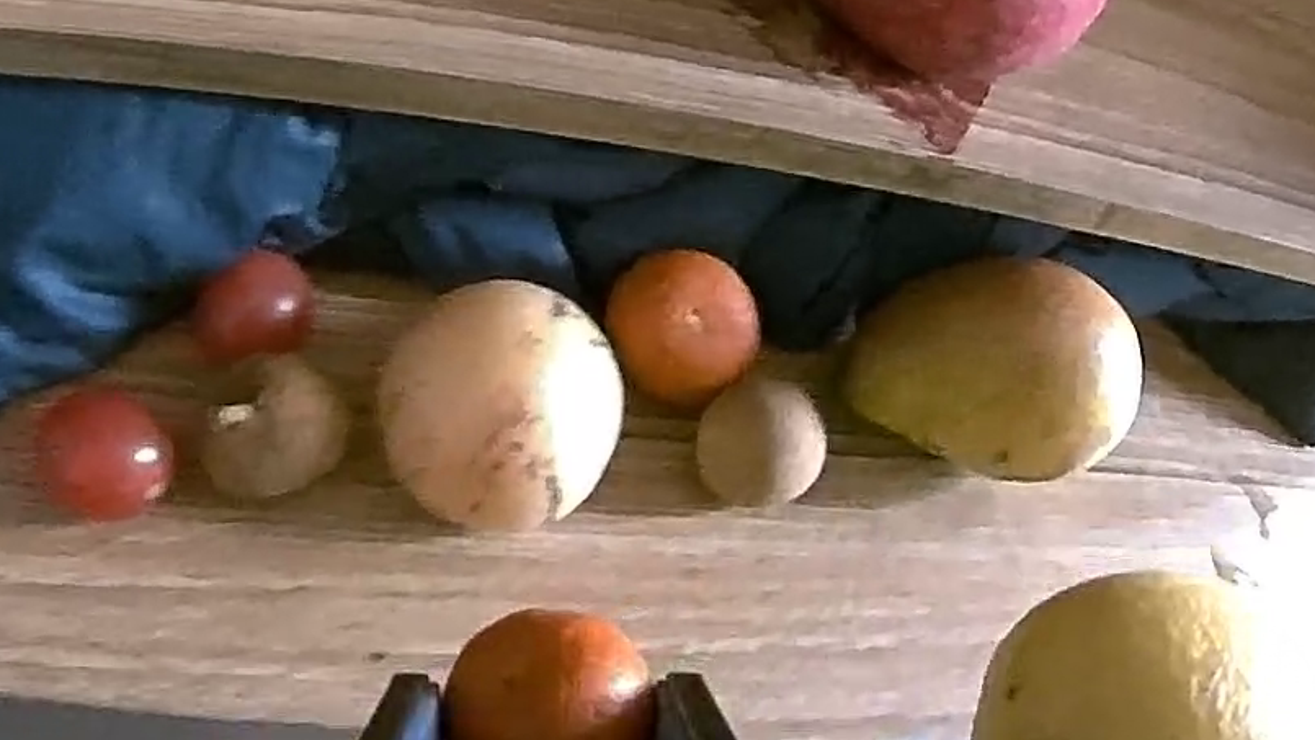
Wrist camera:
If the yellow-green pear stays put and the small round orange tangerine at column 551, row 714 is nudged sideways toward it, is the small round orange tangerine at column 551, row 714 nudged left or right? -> right
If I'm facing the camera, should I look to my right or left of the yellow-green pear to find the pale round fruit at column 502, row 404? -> right
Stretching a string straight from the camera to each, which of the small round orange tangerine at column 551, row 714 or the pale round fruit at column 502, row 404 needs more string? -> the pale round fruit
